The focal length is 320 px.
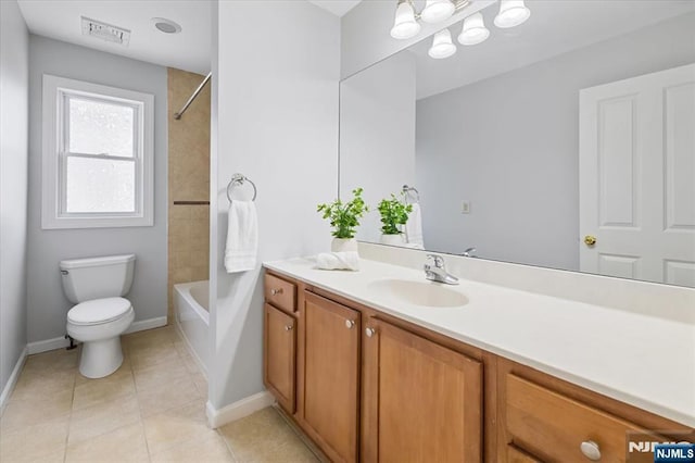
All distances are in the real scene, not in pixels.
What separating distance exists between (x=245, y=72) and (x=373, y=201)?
40.4 inches

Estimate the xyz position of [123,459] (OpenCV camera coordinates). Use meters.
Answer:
(-1.04, 1.05, 1.47)

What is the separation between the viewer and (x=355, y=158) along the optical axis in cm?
211

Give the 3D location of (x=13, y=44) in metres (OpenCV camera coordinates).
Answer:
(-2.05, -1.15, 1.96)

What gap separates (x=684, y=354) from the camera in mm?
711

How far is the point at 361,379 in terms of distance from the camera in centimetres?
118

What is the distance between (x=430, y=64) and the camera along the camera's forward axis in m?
1.66

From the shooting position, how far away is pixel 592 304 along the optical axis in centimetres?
108

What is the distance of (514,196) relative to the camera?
53.4 inches

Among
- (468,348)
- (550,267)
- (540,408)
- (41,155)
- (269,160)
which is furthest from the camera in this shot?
(41,155)

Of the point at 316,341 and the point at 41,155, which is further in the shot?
the point at 41,155

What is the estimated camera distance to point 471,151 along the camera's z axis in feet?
4.92

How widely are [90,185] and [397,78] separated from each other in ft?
8.85

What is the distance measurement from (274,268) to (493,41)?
150 cm

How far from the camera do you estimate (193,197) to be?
10.4ft

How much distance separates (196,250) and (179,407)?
165 cm

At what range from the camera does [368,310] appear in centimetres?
114

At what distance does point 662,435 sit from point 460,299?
0.71 meters

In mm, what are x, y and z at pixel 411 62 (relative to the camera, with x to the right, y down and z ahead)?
(347, -923, 1745)

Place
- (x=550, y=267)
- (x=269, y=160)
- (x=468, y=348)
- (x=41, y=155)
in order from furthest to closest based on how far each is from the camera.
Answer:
(x=41, y=155) → (x=269, y=160) → (x=550, y=267) → (x=468, y=348)

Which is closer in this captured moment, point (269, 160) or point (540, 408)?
point (540, 408)

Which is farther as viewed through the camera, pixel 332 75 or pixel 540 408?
pixel 332 75

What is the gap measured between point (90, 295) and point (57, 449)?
52.9 inches
